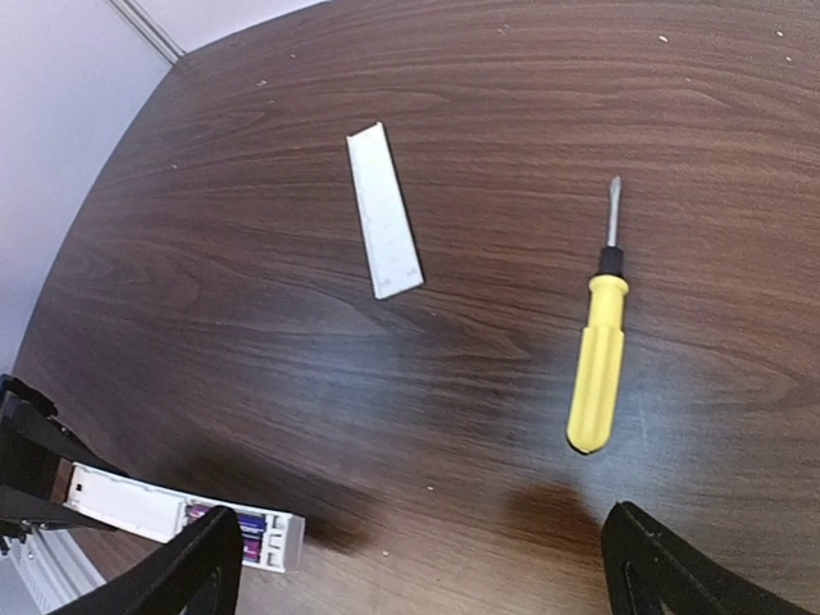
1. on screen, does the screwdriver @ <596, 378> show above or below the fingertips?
Above
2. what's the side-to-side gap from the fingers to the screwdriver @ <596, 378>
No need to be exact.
Right by 8 centimetres
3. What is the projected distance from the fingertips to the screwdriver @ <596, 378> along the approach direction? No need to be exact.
9 centimetres
